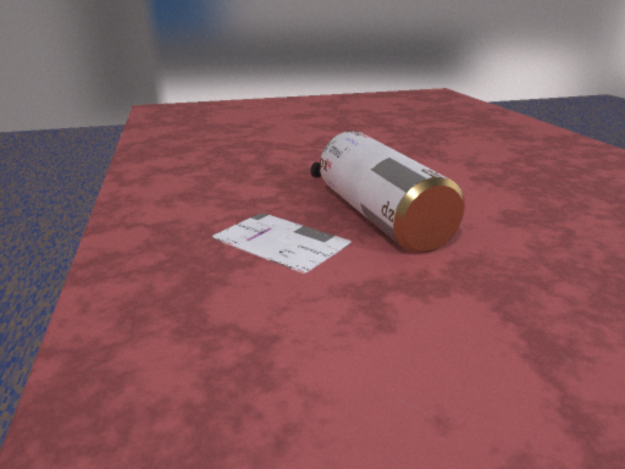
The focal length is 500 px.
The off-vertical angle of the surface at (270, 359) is 90°.
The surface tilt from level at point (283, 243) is 0°.
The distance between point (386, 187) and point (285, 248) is 3.1 inches.
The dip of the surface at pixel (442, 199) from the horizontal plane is 90°.
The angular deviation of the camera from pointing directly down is 64°.
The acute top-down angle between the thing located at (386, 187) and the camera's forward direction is 21°.
